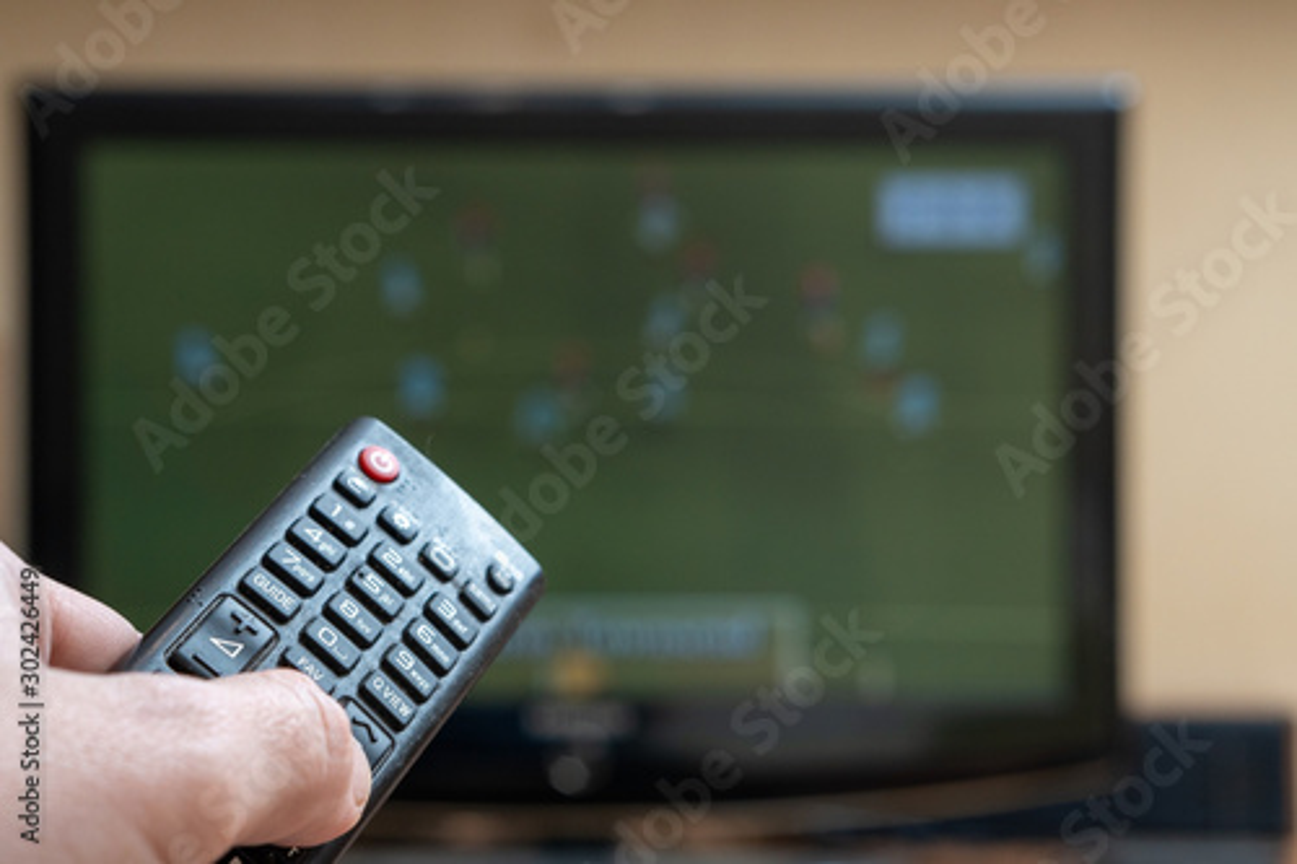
Operator: If you measured the television with a tape, what would you get along its longest side (cm)?
Robot: 79cm.
